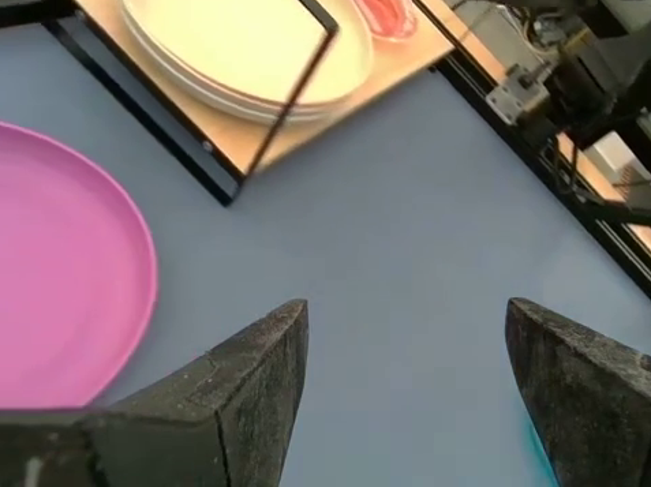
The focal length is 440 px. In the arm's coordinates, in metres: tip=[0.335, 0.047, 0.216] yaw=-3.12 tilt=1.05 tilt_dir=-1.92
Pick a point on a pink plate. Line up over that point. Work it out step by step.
Pink plate: pixel (45, 254)
Where the gripper would land: (196, 451)
Offset right in the picture ≈ -0.113 m
Offset up in the picture ≈ 0.100 m
Picture right, in the arm's axes = (cos(yaw), sin(yaw)) = (cos(-3.12), sin(-3.12)) = (-1.000, -0.022)
Picture up, in the arm's axes = (-sin(yaw), cos(yaw)) = (0.022, -1.000)
Move = offset right × picture right + offset up × picture up = -0.113 × (-1.000, -0.022) + 0.100 × (0.022, -1.000) = (0.115, -0.098) m
Goal = tip + move = (0.335, 0.047) + (0.115, -0.098) = (0.450, -0.051) m
Distance to move = √(0.115² + (-0.098)²) = 0.151 m
Lined up before the move (within 0.02 m)? 0.151 ≥ 0.02, so no
